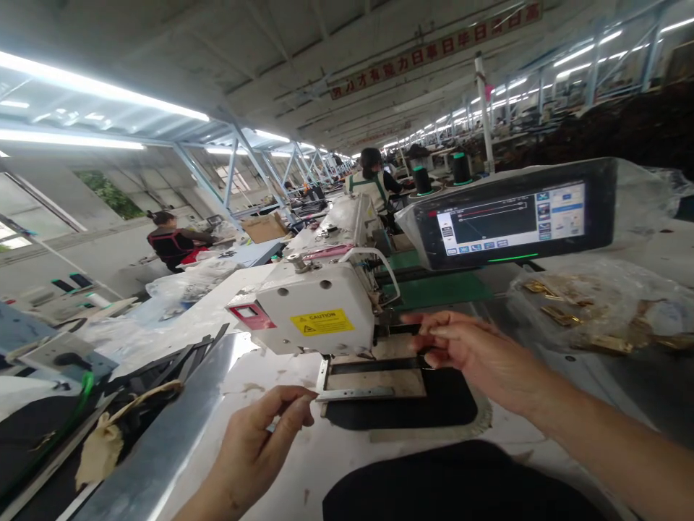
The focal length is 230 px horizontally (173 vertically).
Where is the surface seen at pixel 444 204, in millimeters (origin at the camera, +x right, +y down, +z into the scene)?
(125, -96, 302)

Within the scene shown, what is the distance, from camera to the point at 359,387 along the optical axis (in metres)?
0.333

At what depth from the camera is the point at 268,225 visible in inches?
76.81

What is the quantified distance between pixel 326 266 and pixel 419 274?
360 mm

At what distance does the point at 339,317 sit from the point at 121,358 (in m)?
0.857

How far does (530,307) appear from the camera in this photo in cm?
38.3

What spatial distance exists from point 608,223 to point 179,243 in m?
3.130

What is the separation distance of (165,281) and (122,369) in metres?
0.753

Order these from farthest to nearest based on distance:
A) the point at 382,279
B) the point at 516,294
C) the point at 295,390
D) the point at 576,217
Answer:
the point at 382,279 → the point at 516,294 → the point at 576,217 → the point at 295,390

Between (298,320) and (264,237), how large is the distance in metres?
1.934

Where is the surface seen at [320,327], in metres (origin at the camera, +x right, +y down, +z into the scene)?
(-0.031, 0.100, 0.257)

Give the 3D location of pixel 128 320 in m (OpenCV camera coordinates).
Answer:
(-1.017, 0.371, 1.042)

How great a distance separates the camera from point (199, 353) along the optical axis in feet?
1.888

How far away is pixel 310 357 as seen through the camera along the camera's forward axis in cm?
43.0

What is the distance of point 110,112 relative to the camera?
1386 millimetres

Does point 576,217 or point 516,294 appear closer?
point 576,217

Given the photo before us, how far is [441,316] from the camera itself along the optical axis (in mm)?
245

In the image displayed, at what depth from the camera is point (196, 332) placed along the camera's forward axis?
67.3cm

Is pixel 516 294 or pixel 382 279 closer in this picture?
pixel 516 294

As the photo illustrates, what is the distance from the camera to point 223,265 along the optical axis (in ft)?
4.398

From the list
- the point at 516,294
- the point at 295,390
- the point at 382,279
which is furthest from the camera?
the point at 382,279

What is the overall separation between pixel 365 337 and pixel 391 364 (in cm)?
15.3
